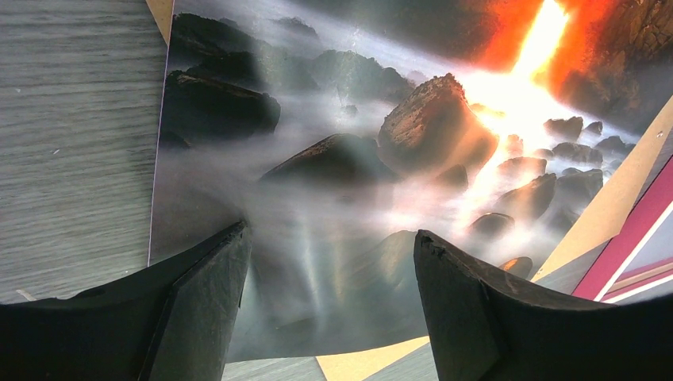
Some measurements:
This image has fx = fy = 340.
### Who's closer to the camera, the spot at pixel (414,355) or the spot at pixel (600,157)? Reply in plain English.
Comparing how far the spot at pixel (414,355) and the spot at pixel (600,157) are from the camera, the nearer is the spot at pixel (600,157).

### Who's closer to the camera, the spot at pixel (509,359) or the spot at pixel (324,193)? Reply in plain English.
Comparing how far the spot at pixel (509,359) and the spot at pixel (324,193) are from the camera, the nearer is the spot at pixel (509,359).

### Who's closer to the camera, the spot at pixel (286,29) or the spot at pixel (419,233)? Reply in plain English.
Comparing how far the spot at pixel (286,29) and the spot at pixel (419,233) are from the camera, the nearer is the spot at pixel (286,29).

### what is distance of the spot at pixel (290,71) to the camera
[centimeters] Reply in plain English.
Looking through the camera, the spot at pixel (290,71) is about 11.9 centimetres away.

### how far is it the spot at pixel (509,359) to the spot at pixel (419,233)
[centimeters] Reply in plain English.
The vector from the spot at pixel (509,359) to the spot at pixel (419,233) has a length of 7.5 centimetres.

